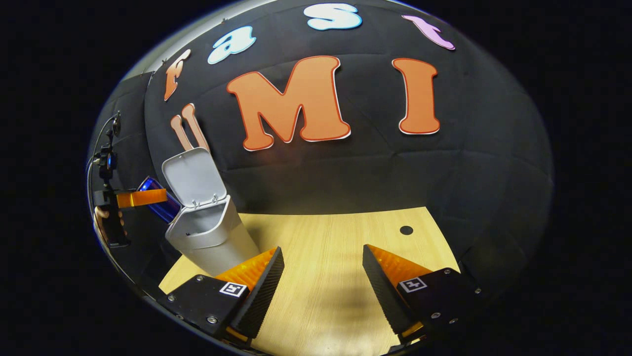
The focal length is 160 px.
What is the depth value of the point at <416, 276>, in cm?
I'd say 7.5 cm.

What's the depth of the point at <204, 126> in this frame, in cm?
Approximately 50.6 cm.

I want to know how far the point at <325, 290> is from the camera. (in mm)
Depth: 400 mm.

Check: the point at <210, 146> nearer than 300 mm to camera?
nope

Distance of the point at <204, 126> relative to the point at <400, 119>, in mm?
It comes to 754 mm.

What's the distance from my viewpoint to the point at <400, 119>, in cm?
Around 45.1 cm.

